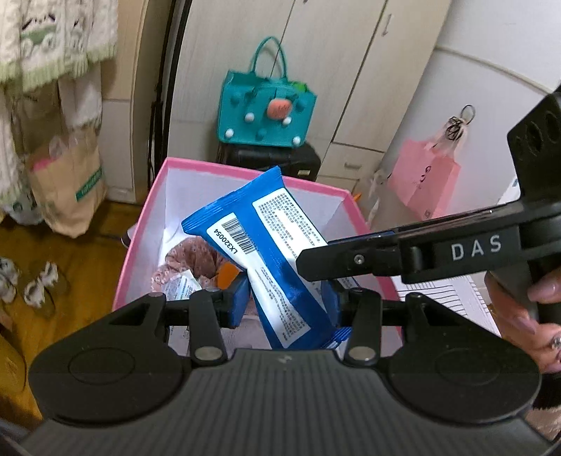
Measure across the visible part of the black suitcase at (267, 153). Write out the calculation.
True size ~ 35.4 cm
Opposite edges: (219, 144), (320, 163)
Size in the image = sqrt((320 - 219)**2 + (163 - 144)**2) = 103 px
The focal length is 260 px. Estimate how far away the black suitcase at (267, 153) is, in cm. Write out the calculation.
Depth = focal length * true size / size in the image = 260 * 35.4 / 103 = 89.4 cm
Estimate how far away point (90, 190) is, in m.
0.759
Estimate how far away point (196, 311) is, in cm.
8.5
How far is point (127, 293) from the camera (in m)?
0.135
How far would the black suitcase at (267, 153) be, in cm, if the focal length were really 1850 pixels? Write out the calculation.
Depth = focal length * true size / size in the image = 1850 * 35.4 / 103 = 635.8 cm
